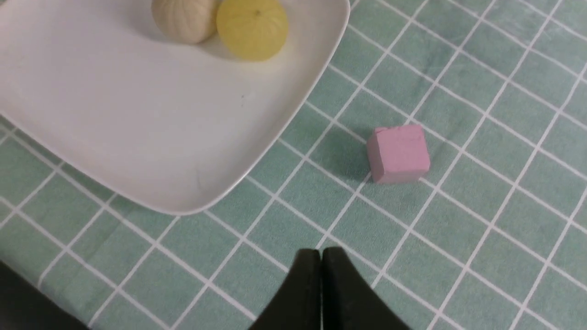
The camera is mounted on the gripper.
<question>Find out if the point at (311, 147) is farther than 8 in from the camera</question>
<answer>Yep</answer>
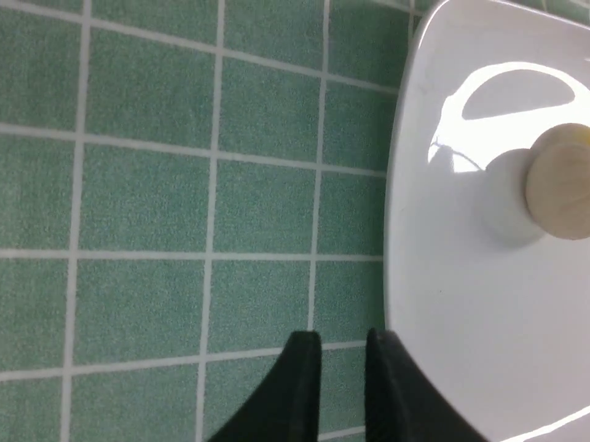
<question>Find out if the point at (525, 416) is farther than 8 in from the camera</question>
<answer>Yep</answer>
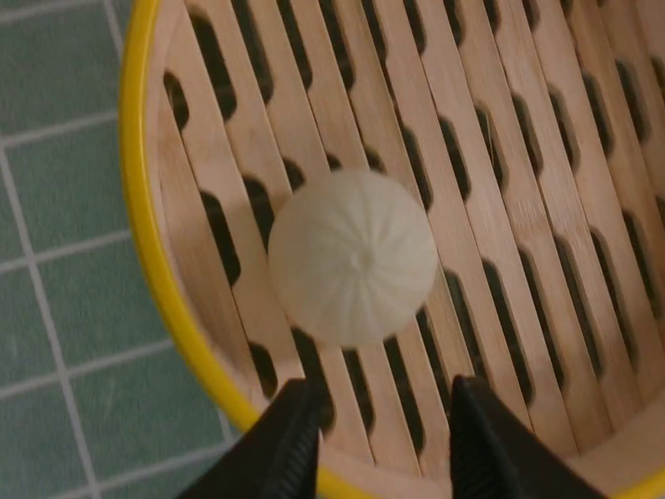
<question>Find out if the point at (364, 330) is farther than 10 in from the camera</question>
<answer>Nope</answer>
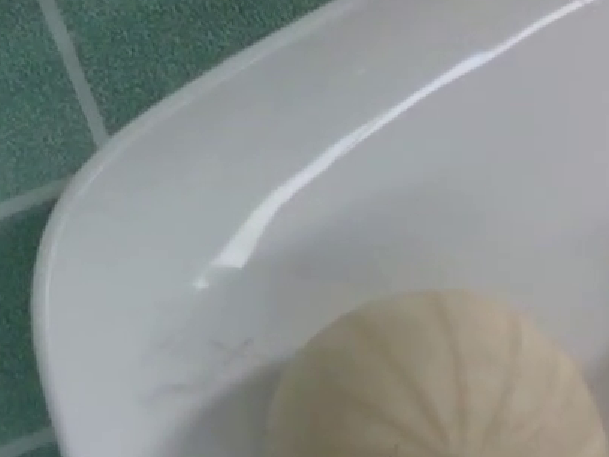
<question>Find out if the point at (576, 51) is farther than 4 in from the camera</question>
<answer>Yep</answer>
